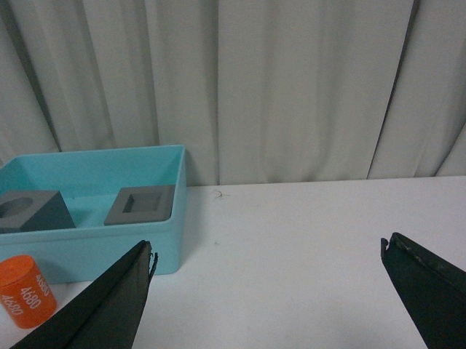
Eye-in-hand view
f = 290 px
Is the orange cylinder less than 70 centimetres from where the fingers end? Yes.
What about the recessed cube at (136, 203), within 80 centimetres of the jaw tips? Yes.
